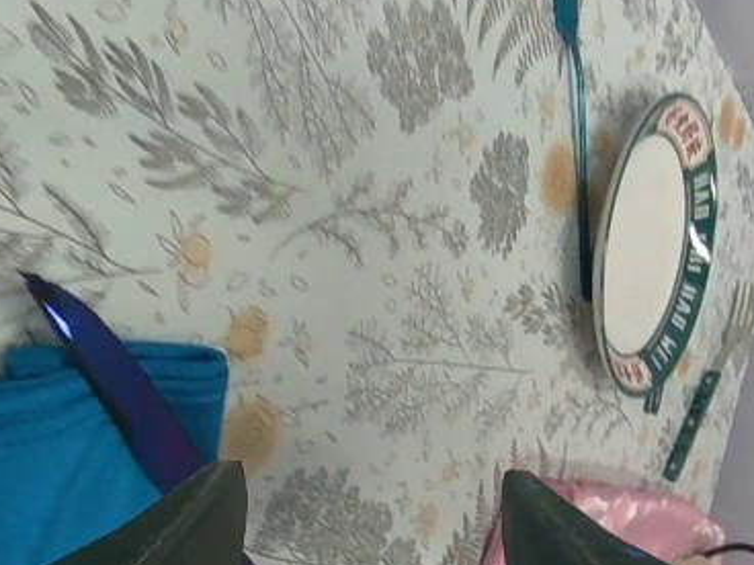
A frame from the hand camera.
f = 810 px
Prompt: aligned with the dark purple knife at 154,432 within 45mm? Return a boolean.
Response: false

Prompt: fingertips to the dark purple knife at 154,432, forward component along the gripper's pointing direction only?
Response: Around 66mm forward.

